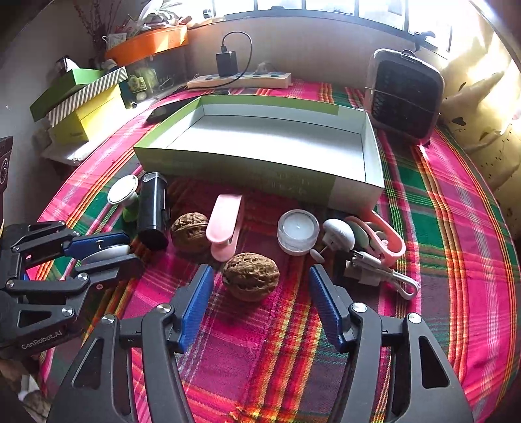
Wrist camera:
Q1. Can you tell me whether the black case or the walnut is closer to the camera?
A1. The walnut.

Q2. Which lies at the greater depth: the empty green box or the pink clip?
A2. The empty green box.

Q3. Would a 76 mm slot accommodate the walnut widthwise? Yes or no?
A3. Yes.

